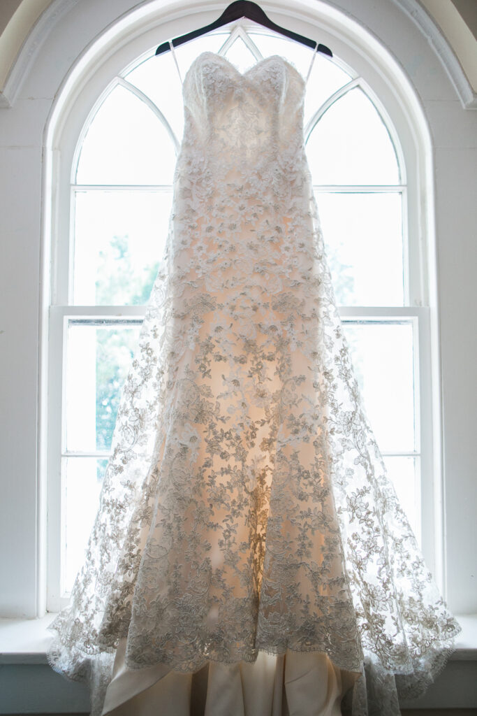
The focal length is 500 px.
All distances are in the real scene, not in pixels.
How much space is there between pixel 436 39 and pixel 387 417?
3.89 ft

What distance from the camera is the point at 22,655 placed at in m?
1.27

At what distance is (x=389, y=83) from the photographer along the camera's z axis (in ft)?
5.44

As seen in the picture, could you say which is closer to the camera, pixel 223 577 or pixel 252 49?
pixel 223 577

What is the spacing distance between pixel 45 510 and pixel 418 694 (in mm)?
1111

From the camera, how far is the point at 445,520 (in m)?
1.48

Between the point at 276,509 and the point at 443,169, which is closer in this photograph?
the point at 276,509

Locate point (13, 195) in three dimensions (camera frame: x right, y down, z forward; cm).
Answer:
(-68, -49, 152)

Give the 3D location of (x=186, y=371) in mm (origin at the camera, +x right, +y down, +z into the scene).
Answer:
(-118, 31, 1139)

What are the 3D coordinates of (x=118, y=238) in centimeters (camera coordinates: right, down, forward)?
(-40, -39, 166)

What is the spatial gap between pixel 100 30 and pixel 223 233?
0.88m

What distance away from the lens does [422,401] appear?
1572 millimetres

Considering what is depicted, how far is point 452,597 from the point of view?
1.47 meters

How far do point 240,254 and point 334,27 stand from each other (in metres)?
0.98

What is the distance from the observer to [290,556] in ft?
3.46

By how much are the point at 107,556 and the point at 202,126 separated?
3.64 feet

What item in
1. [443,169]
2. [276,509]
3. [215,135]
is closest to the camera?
[276,509]

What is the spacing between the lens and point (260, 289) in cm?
121

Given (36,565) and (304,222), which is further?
(36,565)

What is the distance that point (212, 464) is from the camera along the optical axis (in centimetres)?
112

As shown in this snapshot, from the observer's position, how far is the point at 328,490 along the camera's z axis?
3.55ft

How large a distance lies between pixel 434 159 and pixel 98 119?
1098mm

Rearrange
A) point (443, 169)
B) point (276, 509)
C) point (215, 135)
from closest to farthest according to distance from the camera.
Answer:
1. point (276, 509)
2. point (215, 135)
3. point (443, 169)
